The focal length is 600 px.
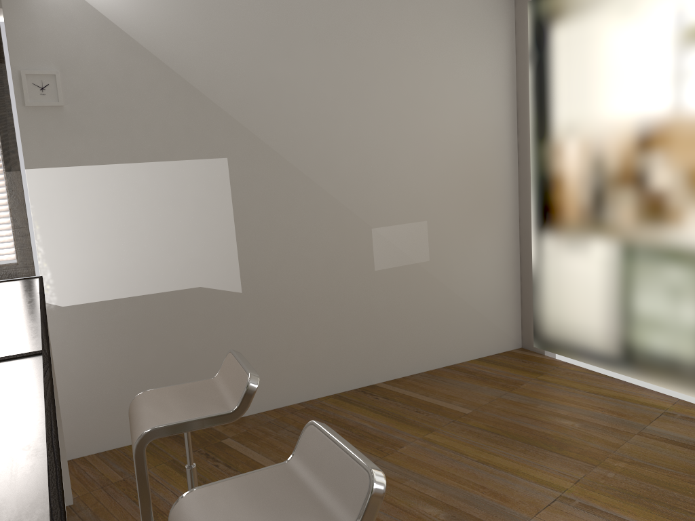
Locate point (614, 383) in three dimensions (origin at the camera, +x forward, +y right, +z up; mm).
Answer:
(4047, 1796, -828)

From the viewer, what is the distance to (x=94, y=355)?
135 inches

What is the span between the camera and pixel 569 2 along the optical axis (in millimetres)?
4077

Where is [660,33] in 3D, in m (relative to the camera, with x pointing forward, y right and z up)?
(3.53, 1.83, 1.33)

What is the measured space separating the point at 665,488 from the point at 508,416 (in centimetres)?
101

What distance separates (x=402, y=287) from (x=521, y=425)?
4.25 ft

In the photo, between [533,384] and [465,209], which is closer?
[533,384]

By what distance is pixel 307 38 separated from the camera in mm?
3818

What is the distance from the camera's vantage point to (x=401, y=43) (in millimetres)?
4133

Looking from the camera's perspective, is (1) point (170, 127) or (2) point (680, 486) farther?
(1) point (170, 127)

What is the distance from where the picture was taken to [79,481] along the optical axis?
317 cm

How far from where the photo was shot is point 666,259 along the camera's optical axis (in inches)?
145

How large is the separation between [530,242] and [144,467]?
11.6 ft

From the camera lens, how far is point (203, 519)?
142 cm

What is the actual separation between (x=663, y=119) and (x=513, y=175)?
1284mm

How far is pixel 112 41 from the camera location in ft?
10.8

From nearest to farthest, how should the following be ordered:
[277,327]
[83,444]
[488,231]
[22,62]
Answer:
[22,62] → [83,444] → [277,327] → [488,231]

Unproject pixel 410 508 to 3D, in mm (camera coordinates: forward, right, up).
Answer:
(2727, 284, -1124)

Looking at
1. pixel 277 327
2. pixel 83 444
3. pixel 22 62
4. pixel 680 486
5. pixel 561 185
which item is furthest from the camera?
pixel 561 185

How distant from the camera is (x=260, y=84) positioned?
12.2 ft

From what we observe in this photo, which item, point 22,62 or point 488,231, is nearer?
point 22,62

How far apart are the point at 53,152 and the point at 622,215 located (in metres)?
3.44

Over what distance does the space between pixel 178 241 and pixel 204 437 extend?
1.18 meters
